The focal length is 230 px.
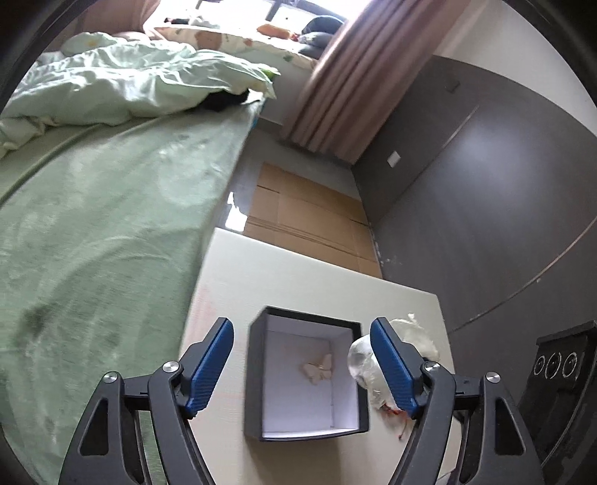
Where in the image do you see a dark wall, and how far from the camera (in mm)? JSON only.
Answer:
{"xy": [485, 209], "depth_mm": 608}

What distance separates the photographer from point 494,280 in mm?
537

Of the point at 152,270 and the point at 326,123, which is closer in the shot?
the point at 152,270

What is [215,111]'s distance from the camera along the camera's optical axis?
1.564 feet

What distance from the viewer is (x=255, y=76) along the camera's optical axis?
1.609ft

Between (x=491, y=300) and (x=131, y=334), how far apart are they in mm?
847

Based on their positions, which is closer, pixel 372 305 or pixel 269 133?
pixel 372 305

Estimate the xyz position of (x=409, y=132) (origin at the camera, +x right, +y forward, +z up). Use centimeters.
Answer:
(63.0, 107.5, 73.7)

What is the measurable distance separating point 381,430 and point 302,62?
1671 mm

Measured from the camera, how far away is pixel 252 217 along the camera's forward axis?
94.0 cm

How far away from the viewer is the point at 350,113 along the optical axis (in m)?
1.24

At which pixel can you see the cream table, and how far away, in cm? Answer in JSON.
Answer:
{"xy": [220, 284], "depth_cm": 24.2}

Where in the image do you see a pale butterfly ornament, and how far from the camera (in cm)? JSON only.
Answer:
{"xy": [318, 368], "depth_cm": 23.2}

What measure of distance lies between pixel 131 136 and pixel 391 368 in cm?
50.6

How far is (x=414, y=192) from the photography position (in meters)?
0.99

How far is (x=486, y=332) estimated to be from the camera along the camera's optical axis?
1.693 ft

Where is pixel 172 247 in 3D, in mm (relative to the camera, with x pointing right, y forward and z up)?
(-152, 241, 15)

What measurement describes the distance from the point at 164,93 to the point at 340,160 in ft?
4.97

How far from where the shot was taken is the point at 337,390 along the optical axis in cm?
21.6

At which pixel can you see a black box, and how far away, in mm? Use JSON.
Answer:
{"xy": [258, 381], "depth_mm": 157}

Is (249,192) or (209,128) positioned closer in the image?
(209,128)
